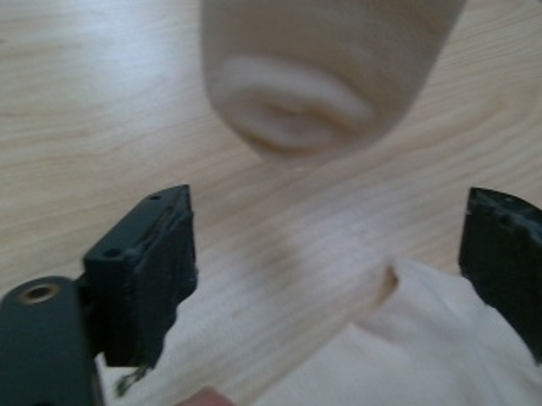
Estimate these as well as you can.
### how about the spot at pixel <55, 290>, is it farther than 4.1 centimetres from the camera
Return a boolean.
True

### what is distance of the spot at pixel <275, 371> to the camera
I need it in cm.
It's roughly 14 centimetres from the lens.

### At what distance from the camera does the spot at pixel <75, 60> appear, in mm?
Maybe 223 millimetres.

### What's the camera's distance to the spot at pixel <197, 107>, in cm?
Depth: 22 centimetres.

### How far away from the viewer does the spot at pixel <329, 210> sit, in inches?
About 7 inches from the camera.

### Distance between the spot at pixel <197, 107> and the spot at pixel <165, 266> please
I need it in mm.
I get 154 millimetres.

